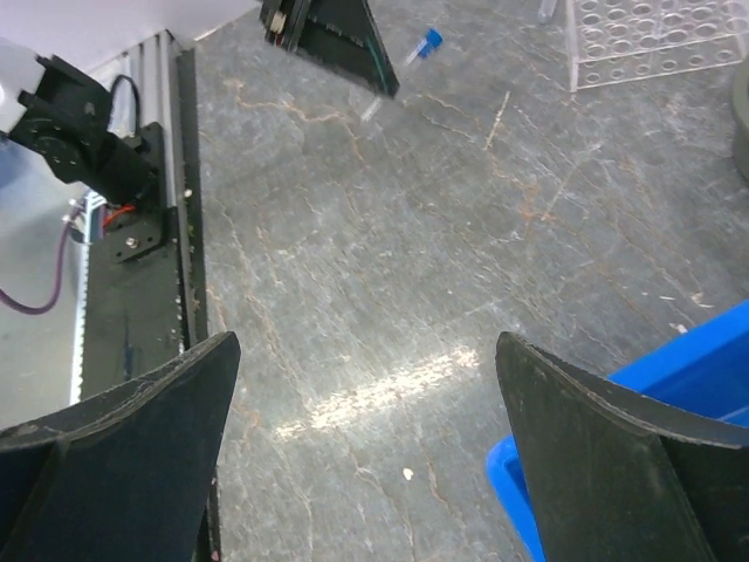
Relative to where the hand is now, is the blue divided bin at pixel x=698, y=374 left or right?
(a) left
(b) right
b
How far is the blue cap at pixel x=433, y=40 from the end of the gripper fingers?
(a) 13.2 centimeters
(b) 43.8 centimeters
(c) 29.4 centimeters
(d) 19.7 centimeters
b
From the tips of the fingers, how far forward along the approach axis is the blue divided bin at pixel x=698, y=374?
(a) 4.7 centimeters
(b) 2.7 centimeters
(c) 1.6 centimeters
b
